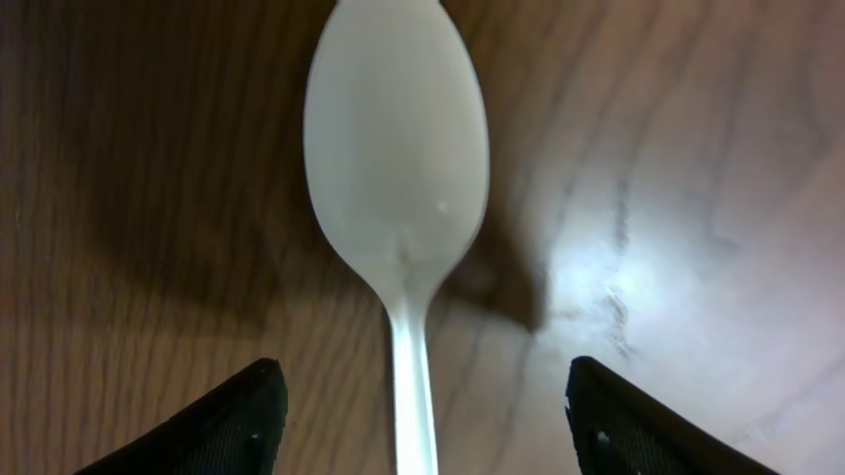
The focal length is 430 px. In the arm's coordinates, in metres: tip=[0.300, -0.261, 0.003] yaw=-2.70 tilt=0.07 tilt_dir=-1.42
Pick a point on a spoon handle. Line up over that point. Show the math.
Spoon handle: pixel (412, 388)
Spot straight below the gripper: (417, 355)
Offset right in the picture ≈ -0.001 m
Offset up in the picture ≈ -0.012 m
Picture right, in the arm's axes = (cos(yaw), sin(yaw)) = (cos(-2.70), sin(-2.70)) = (-0.904, -0.427)
Picture up, in the arm's axes = (-sin(yaw), cos(yaw)) = (0.427, -0.904)
Move = offset right × picture right + offset up × picture up = -0.001 × (-0.904, -0.427) + (-0.012) × (0.427, -0.904) = (-0.004, 0.011) m
New position = tip + move = (0.300, -0.261) + (-0.004, 0.011) = (0.296, -0.250) m
Length of the move = √((-0.004)² + 0.011²) = 0.012 m
Lined up before moving (within 0.02 m)? 0.012 < 0.02, so yes
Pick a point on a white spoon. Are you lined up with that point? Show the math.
White spoon: pixel (398, 164)
Spot straight below the gripper: (417, 355)
Offset right in the picture ≈ -0.004 m
Offset up in the picture ≈ 0.048 m
Picture right, in the arm's axes = (cos(yaw), sin(yaw)) = (cos(-2.70), sin(-2.70)) = (-0.904, -0.427)
Picture up, in the arm's axes = (-sin(yaw), cos(yaw)) = (0.427, -0.904)
Move = offset right × picture right + offset up × picture up = -0.004 × (-0.904, -0.427) + 0.048 × (0.427, -0.904) = (0.024, -0.042) m
New position = tip + move = (0.300, -0.261) + (0.024, -0.042) = (0.324, -0.303) m
Length of the move = √(0.024² + (-0.042)²) = 0.048 m
Lined up (within 0.02 m)? 0.048 ≥ 0.02, so no
